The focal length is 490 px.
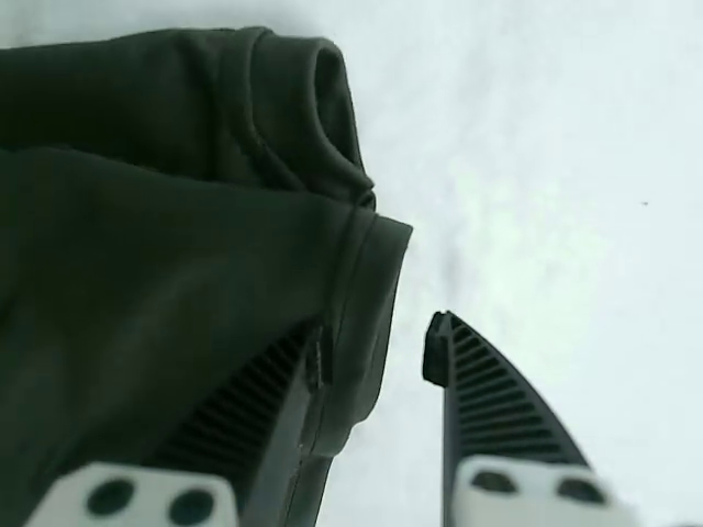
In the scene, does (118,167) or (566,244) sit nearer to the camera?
(118,167)

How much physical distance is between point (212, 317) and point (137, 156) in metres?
0.053

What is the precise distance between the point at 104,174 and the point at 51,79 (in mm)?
31

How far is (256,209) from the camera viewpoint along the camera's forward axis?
0.141m

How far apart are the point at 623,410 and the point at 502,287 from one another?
0.075m

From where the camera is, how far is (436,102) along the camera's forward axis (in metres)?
0.160

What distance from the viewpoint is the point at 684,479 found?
0.211 meters

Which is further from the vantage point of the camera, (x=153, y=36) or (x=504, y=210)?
(x=504, y=210)

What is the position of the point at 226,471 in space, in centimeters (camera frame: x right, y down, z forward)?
(-2.2, 3.4, 8.2)

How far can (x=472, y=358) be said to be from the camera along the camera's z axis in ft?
0.362

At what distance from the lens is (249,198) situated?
5.57 inches

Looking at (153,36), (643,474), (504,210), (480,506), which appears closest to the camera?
(480,506)

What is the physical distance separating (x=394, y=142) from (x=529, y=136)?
44 millimetres

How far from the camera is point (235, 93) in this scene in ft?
0.444

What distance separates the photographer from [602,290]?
181mm

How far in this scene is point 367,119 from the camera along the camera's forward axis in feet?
0.533

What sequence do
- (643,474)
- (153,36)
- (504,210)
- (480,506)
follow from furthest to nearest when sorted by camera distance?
1. (643,474)
2. (504,210)
3. (153,36)
4. (480,506)

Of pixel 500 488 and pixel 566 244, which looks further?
pixel 566 244

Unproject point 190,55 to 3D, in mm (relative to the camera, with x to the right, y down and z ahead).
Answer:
(-47, -57, 136)

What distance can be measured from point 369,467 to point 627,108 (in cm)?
16.9

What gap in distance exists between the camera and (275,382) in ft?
0.349

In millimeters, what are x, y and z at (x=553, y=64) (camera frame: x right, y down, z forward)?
(60, -62, 155)

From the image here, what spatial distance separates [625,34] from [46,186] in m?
0.177
